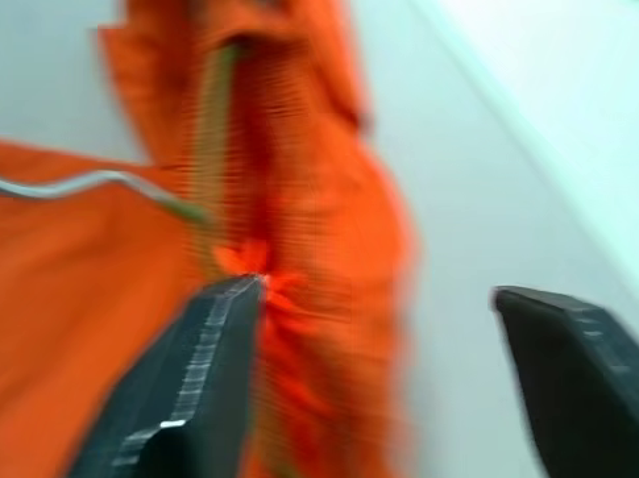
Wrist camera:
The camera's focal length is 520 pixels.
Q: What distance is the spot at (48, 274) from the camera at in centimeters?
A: Maybe 26.7 centimeters.
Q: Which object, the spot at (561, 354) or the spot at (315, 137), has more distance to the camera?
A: My answer is the spot at (315, 137).
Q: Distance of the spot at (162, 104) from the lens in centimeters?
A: 30.6 centimeters from the camera.
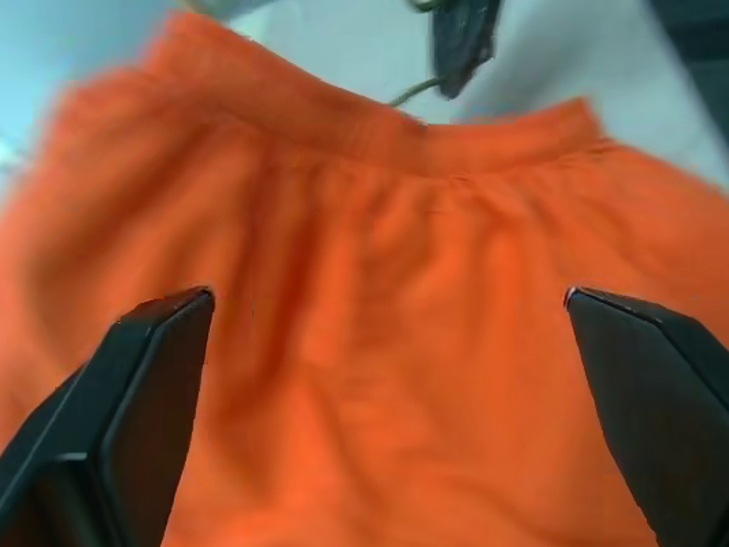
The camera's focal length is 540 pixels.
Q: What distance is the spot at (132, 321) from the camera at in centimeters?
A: Maybe 7.9 centimeters.
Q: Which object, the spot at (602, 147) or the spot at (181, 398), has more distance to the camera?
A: My answer is the spot at (602, 147).
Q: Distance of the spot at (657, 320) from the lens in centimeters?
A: 8.2 centimeters from the camera.
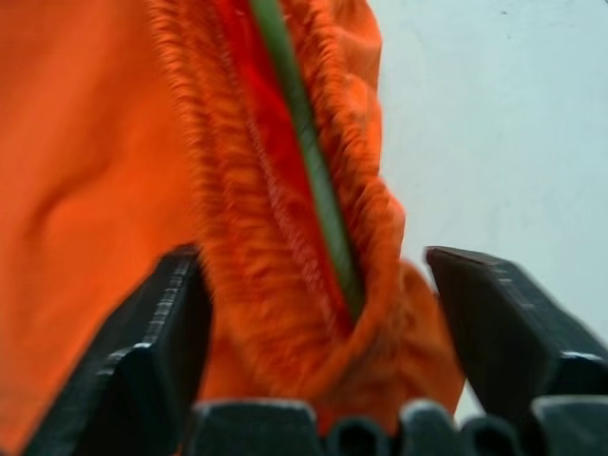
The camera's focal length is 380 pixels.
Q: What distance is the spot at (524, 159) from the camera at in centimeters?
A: Maybe 22.4 centimeters.
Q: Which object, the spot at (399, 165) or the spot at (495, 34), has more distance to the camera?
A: My answer is the spot at (495, 34).
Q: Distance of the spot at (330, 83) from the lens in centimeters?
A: 8.8 centimeters from the camera.
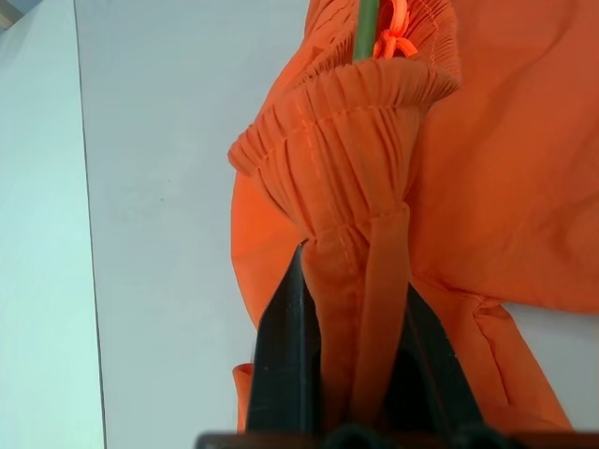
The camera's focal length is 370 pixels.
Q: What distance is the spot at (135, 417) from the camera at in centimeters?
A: Maybe 22.3 centimeters.
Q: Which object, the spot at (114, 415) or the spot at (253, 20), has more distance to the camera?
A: My answer is the spot at (253, 20).
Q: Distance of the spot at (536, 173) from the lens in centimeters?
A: 15.2 centimeters from the camera.
